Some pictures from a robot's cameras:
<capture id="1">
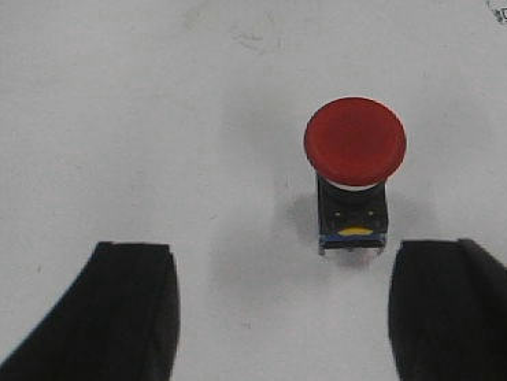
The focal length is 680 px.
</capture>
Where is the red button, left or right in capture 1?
Right.
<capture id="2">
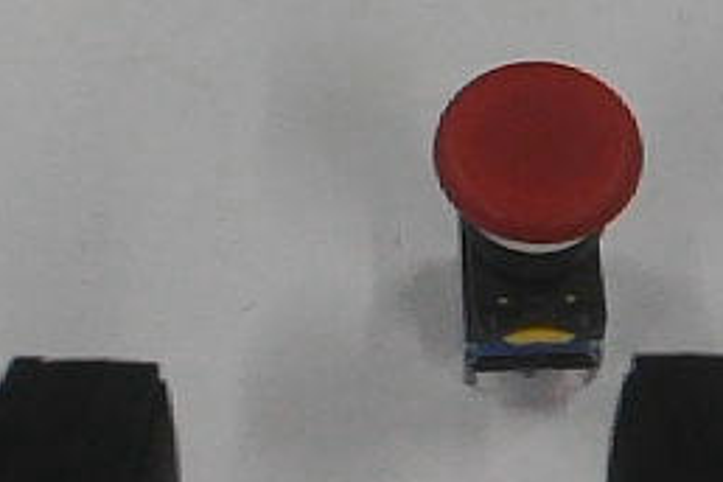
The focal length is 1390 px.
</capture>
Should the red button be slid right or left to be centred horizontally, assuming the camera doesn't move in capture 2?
Left.
